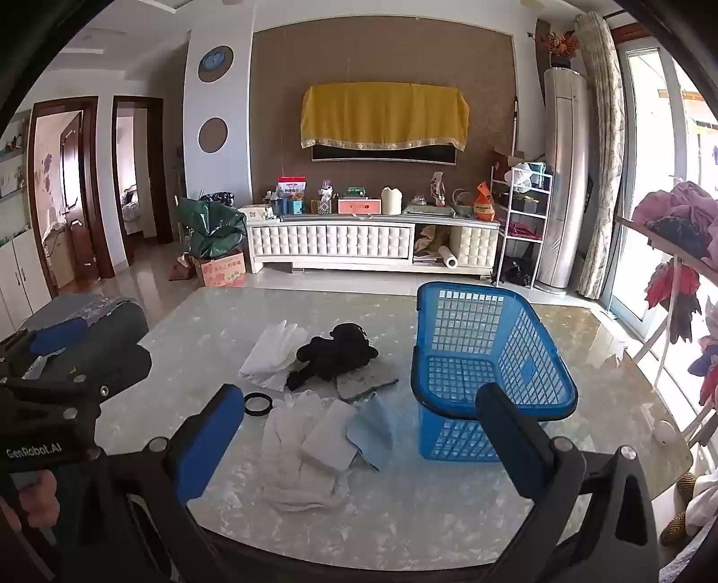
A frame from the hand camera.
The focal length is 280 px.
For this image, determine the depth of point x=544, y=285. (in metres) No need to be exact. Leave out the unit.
1.7
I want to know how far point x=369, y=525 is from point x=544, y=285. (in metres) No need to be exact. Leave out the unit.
2.0
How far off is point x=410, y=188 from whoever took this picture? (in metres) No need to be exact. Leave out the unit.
1.8
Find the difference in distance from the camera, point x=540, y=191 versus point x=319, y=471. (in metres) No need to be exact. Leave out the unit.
1.1
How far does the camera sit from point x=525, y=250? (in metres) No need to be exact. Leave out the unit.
1.9
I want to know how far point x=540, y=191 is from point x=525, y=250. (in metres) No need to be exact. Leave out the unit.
0.6
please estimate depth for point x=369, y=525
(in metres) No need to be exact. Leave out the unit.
0.2
